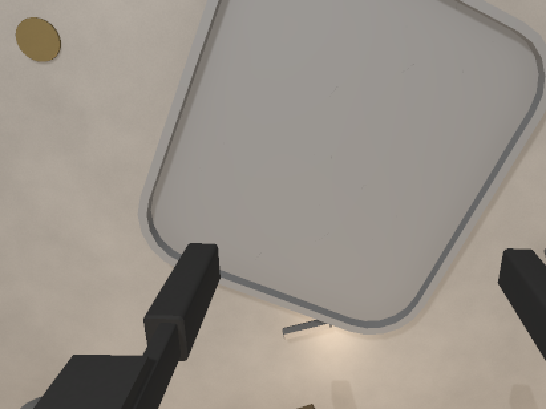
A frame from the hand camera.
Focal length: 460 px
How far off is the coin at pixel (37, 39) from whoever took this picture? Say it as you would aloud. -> twenty-six centimetres
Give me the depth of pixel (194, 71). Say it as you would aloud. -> twenty-five centimetres
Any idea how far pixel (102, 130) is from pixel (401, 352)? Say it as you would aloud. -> twenty-four centimetres
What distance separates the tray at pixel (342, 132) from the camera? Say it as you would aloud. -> twenty-six centimetres
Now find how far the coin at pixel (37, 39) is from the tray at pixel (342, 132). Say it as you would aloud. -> seventeen centimetres
